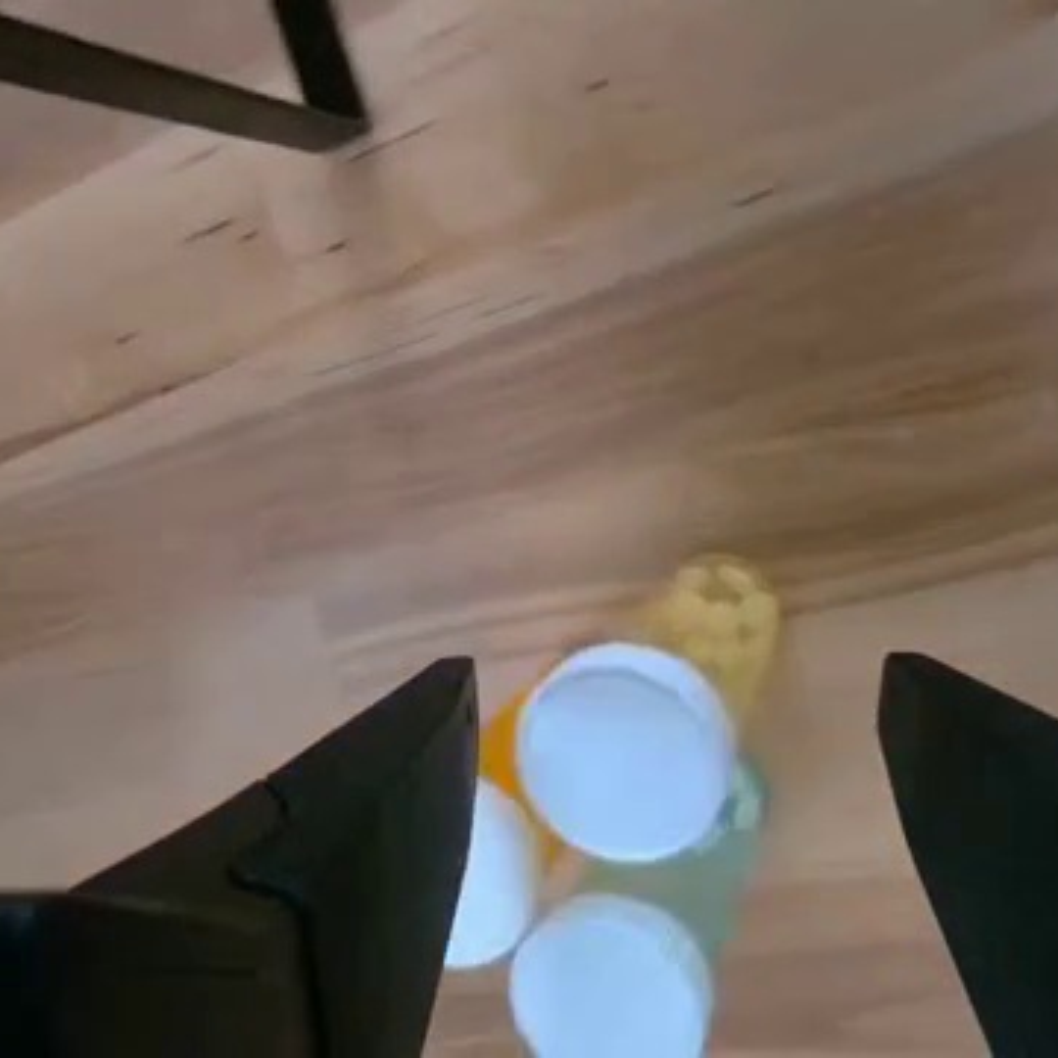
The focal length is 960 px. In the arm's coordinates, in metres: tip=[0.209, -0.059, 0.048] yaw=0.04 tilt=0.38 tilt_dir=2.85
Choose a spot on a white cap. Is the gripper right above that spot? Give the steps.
White cap: pixel (627, 733)
Where the gripper would land: (700, 684)
Error right in the picture ≈ -0.008 m
Error up in the picture ≈ -0.007 m
Picture right, in the arm's axes = (cos(yaw), sin(yaw)) = (cos(0.04), sin(0.04)) = (0.999, 0.040)
Picture up, in the arm's axes = (-sin(yaw), cos(yaw)) = (-0.040, 0.999)
Move = error right × picture right + error up × picture up = -0.008 × (0.999, 0.040) + (-0.007) × (-0.040, 0.999) = (-0.008, -0.007) m
Goal = tip + move = (0.209, -0.059) + (-0.008, -0.007) = (0.201, -0.066) m
Distance to move = √((-0.008)² + (-0.007)²) = 0.011 m
Lined up (within 0.02 m)? 0.011 < 0.02, so yes
